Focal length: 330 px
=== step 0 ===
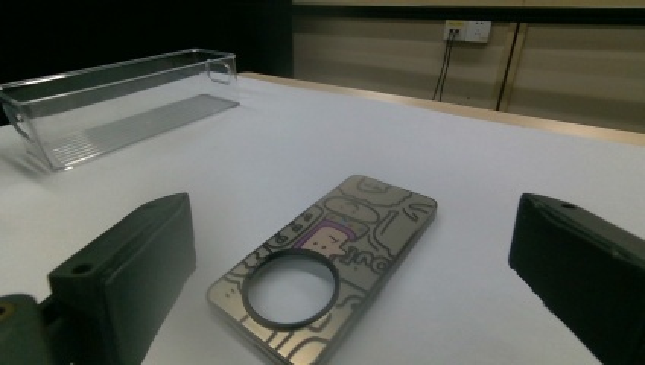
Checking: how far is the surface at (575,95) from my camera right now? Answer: 131.5 centimetres.
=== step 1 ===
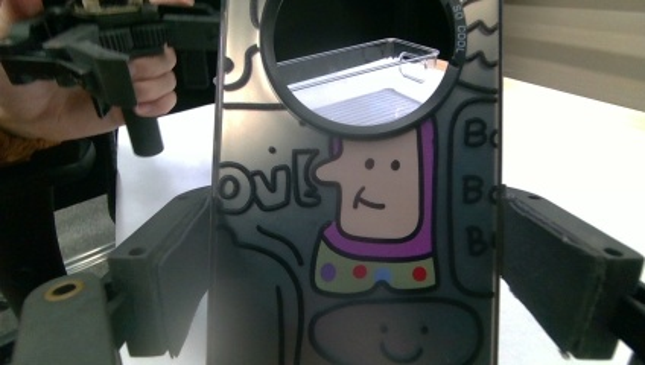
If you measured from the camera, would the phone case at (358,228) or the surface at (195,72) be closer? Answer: The phone case at (358,228).
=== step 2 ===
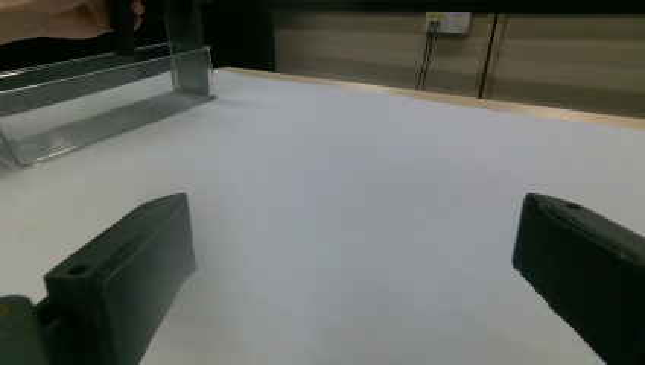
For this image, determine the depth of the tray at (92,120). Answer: 36.0 centimetres.
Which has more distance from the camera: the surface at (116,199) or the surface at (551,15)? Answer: The surface at (551,15).
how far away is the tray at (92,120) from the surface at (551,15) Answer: 153.6 centimetres.
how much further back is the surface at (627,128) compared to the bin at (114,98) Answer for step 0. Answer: 92.8 centimetres.
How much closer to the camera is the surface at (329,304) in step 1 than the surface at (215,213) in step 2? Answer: 17.6 centimetres.
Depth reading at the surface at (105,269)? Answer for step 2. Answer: 5.7 centimetres.
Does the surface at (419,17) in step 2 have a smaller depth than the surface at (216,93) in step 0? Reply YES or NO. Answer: NO.
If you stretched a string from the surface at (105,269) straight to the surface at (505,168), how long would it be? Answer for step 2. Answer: 30.6 centimetres.
